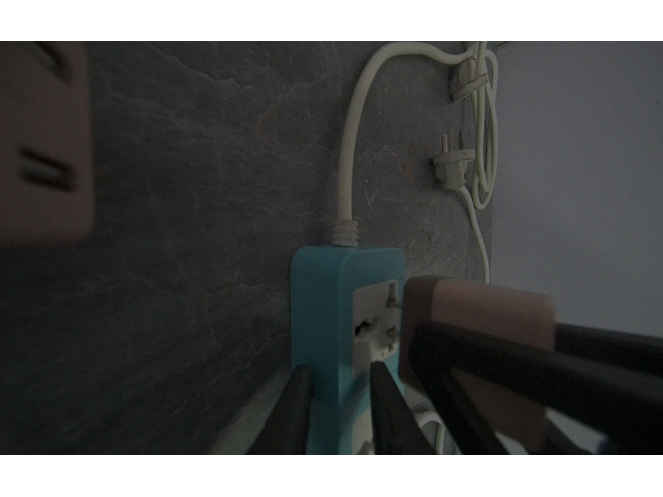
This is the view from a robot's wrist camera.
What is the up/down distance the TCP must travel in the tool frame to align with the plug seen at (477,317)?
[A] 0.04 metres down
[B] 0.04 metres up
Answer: [B]
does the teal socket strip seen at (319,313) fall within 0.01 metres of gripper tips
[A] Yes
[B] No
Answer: [B]
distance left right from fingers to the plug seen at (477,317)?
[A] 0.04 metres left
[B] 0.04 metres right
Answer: [B]
